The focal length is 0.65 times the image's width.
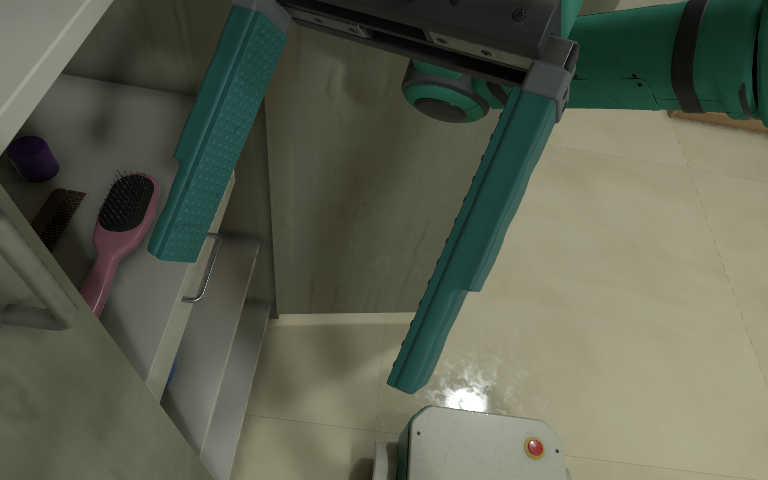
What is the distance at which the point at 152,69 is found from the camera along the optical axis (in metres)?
0.764

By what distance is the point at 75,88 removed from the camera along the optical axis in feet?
2.529

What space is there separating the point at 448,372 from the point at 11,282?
1.289 meters

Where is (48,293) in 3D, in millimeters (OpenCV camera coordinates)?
(-143, 23, 215)

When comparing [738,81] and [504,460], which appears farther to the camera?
[504,460]

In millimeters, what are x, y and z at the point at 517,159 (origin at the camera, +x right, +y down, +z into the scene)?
(48, -29, 180)

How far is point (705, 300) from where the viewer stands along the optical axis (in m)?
1.711

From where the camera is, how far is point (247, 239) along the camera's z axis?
1.110m

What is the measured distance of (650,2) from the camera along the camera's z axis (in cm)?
228.0

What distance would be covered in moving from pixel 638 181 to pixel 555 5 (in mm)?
2065

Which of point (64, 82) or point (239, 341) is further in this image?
point (239, 341)

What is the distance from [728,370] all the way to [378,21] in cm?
179.9

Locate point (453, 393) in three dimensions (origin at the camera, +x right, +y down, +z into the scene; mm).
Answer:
(192, 425, 1397)

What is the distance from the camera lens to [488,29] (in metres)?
0.177

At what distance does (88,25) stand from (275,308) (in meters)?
1.110

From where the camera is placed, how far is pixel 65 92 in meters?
0.763

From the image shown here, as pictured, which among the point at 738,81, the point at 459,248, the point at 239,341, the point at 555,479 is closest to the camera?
the point at 459,248

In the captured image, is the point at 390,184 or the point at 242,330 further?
the point at 242,330

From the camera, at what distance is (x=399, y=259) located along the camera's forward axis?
1190mm

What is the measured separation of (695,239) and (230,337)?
1.710 metres

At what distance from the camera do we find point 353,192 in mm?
970

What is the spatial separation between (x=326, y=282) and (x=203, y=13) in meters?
0.709

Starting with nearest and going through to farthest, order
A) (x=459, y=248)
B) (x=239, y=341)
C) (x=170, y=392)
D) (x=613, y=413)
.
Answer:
(x=459, y=248)
(x=170, y=392)
(x=239, y=341)
(x=613, y=413)
